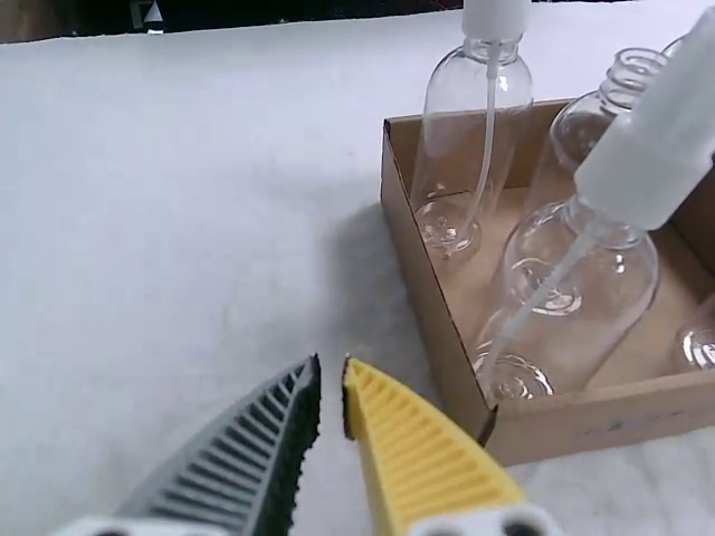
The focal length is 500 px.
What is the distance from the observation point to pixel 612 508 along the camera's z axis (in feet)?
0.651

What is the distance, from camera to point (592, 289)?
14.9 cm

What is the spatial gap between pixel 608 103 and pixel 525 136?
10.0cm

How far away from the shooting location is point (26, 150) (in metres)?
0.325

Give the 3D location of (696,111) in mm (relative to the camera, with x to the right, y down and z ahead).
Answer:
(70, -33, 104)

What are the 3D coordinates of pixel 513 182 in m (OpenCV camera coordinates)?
(0.092, -0.052, 0.301)

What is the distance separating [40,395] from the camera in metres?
0.222

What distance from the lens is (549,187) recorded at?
0.205m

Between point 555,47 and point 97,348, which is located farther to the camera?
point 555,47

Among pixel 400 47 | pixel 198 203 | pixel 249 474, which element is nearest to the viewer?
pixel 249 474

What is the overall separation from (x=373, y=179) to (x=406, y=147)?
5.4cm

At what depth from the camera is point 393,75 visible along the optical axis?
38.8cm

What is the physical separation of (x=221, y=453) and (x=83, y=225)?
0.244 metres

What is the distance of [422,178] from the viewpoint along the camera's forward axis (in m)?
0.252

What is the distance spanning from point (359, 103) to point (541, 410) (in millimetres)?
267

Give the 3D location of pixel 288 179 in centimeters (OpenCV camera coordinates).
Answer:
(-4.3, -5.6, 31.2)

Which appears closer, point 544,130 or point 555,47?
point 544,130

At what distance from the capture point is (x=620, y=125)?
0.119 m

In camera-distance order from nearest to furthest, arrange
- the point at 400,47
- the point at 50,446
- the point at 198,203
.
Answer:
1. the point at 50,446
2. the point at 198,203
3. the point at 400,47

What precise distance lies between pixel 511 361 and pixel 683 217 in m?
0.170

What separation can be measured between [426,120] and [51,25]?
5.138 ft

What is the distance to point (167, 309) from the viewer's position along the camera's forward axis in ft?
0.823

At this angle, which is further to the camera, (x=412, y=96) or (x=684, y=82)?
(x=412, y=96)
